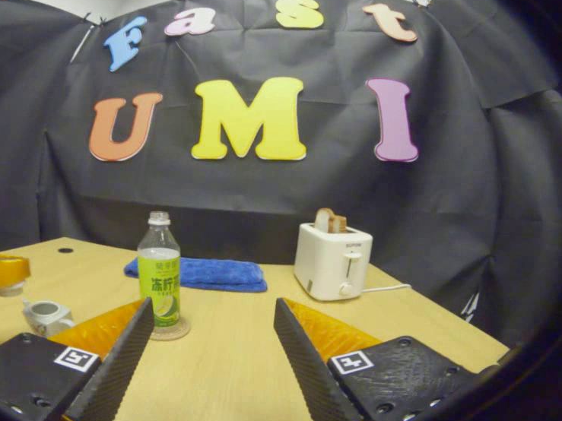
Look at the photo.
What is the true 3D distance from the white toaster at pixel <333, 261> to the surface at <287, 17>? Answer in a sentence.
From the white toaster at pixel <333, 261> to the surface at <287, 17> it is 105 cm.

Who's farther from the camera here, the folded blue towel at pixel <206, 273> or the surface at <287, 17>? Answer in a sentence.
For the folded blue towel at pixel <206, 273> versus the surface at <287, 17>, the deeper object is the surface at <287, 17>.

How far away from the viewer does the white toaster at pixel <333, 261> sit? Answer in a sentence.
The distance between the lens and the white toaster at pixel <333, 261> is 48 cm.

The surface at <103, 140> and the round coaster at pixel <172, 330>: which of them is farther from the lens? Answer in a sentence.
When the surface at <103, 140> and the round coaster at pixel <172, 330> are compared by camera distance, the farther is the surface at <103, 140>.

How far off is the surface at <26, 153> from whoever took this picture? Answer in a sentence.
From the viewpoint of this photo, the surface at <26, 153> is 62 cm away.

Which would the camera see as farther away: the surface at <159, 142> or the surface at <175, 310>? Answer in a sentence.
Ranking the surface at <159, 142> and the surface at <175, 310> by depth, the farther comes out as the surface at <159, 142>.

How far is the surface at <59, 226> from where the picture was taken? Answer in a sentence.
From the look of it, the surface at <59, 226> is 76 cm from the camera.

Calculate the distance from the folded blue towel at pixel <206, 273> to the round coaster at pixel <172, 330>. Answer in a sentence.
The round coaster at pixel <172, 330> lies at a distance from the folded blue towel at pixel <206, 273> of about 25 cm.

